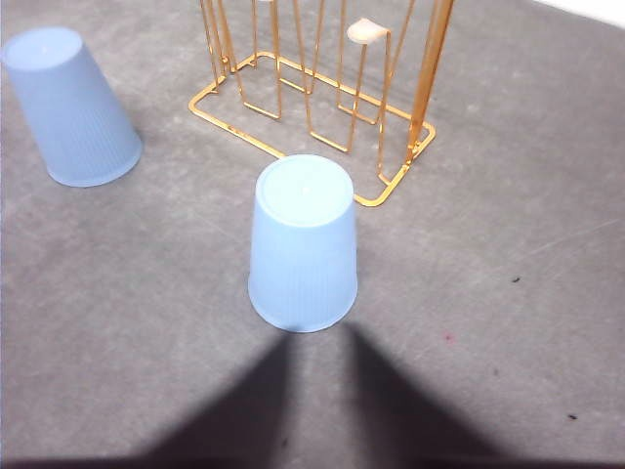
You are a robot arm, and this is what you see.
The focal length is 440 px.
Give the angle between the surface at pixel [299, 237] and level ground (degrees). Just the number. 77
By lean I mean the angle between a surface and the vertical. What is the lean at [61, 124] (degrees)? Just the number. 9
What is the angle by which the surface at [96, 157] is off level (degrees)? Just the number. 81
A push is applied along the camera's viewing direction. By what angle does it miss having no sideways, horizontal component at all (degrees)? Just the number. 36
